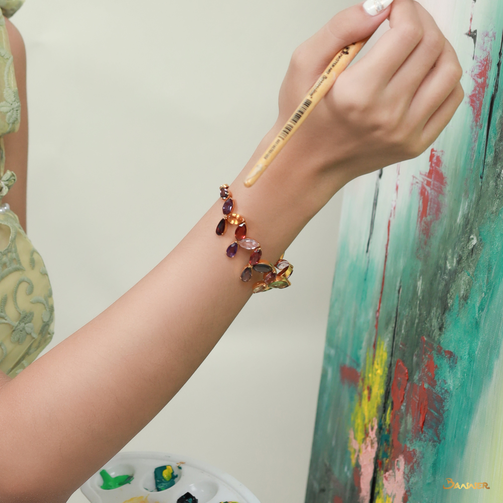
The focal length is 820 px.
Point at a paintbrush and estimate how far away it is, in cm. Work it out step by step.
Location: (306, 107)
Opposite edges: (246, 186), (368, 37)
Apparent size = sqrt((368 - 246)^2 + (186 - 37)^2) = 193 px
Actual size: about 10.5 cm
Depth = focal length * actual size / apparent size = 820 * 10.5 / 193 = 44.6 cm
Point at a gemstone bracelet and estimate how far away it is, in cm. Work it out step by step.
Location: (252, 246)
Opposite edges: (220, 187), (277, 287)
Apparent size = sqrt((277 - 220)^2 + (287 - 187)^2) = 115 px
Actual size: about 6.7 cm
Depth = focal length * actual size / apparent size = 820 * 6.7 / 115 = 47.8 cm
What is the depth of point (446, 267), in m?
0.569
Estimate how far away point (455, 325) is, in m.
0.550
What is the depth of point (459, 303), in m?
0.548
